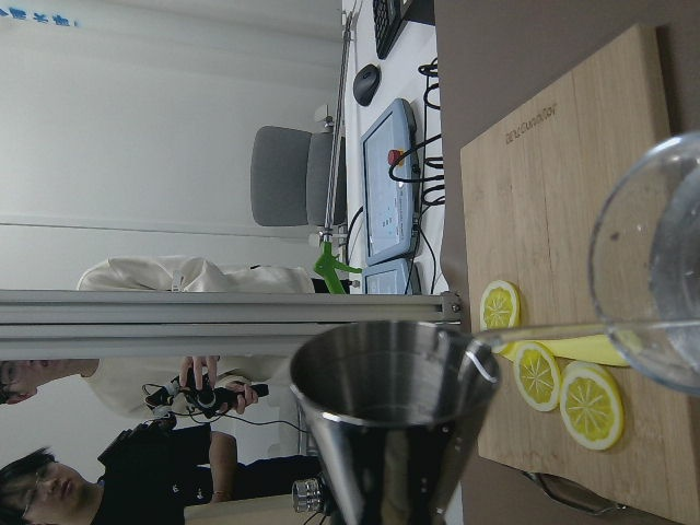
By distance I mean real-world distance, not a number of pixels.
How far off is the spot at pixel (441, 500) from the spot at pixel (133, 24)? -> 2.53 metres
How far does the spot at pixel (77, 98) lie from the point of view of this shot? -> 2.28 metres
What distance separates the spot at pixel (45, 231) from the camera? -> 2.19 metres
